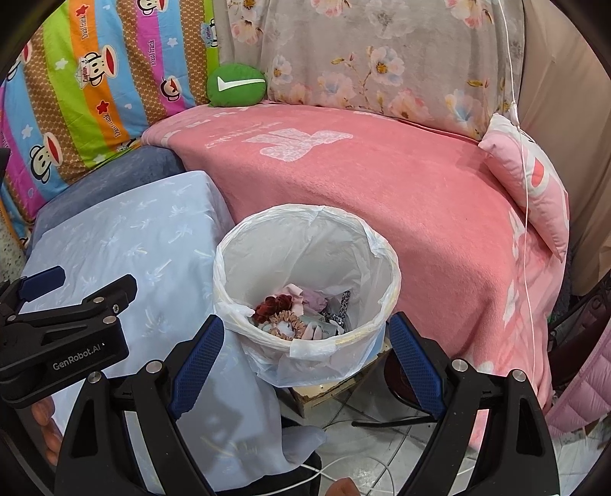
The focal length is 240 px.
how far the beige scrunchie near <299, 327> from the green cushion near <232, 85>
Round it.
130 cm
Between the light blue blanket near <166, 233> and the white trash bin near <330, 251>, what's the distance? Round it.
30 cm
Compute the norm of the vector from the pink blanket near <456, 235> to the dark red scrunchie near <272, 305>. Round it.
34 cm
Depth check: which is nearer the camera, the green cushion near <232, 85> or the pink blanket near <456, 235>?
the pink blanket
